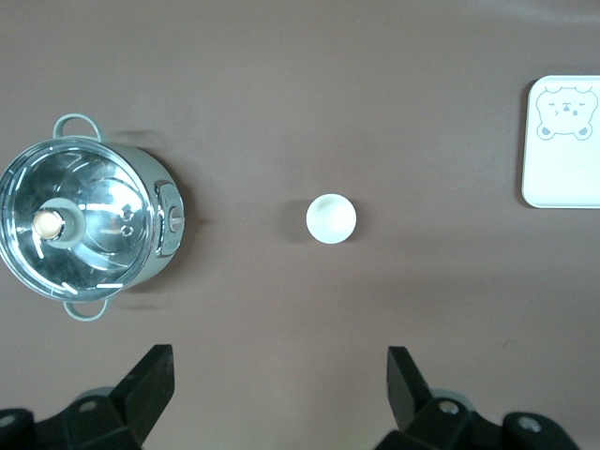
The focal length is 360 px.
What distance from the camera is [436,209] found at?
2.106 ft

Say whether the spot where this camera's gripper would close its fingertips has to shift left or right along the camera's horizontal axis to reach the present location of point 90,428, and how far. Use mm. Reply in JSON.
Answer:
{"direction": "left", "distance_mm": 45}

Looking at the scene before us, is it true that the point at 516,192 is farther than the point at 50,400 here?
No

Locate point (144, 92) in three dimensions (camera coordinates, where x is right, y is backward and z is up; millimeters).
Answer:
(-278, -635, 241)

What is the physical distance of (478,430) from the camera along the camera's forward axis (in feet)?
0.330

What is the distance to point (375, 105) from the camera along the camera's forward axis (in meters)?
0.627

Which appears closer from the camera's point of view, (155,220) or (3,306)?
(155,220)

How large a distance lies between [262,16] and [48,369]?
0.765 m

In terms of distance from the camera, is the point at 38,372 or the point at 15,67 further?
the point at 38,372

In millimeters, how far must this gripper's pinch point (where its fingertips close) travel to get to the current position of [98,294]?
475

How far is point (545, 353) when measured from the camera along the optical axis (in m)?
0.662

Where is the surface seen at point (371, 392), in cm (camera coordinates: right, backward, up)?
(12.9, -67.9, -30.7)

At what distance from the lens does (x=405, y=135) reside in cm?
63.0

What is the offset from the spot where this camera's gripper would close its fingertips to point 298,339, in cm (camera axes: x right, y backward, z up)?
(0.2, -50.9, -14.3)

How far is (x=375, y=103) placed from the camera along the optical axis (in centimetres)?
62.6

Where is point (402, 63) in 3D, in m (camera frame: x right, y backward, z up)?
(0.170, -0.618, 0.284)

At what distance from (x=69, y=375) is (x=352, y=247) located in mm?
595

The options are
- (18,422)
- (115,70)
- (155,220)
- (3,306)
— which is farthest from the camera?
(3,306)

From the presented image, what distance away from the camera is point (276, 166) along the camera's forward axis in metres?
0.642

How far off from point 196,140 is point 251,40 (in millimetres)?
196

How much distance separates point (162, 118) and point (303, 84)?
10.03 inches

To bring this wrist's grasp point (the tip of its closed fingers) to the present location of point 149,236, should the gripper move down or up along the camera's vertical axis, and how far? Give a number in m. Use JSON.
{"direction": "up", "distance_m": 0.051}

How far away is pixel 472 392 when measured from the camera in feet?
2.211

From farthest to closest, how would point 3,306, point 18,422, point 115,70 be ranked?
point 3,306 > point 115,70 > point 18,422

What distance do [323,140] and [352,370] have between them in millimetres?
426

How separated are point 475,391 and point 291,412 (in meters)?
0.349

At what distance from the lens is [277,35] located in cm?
61.9
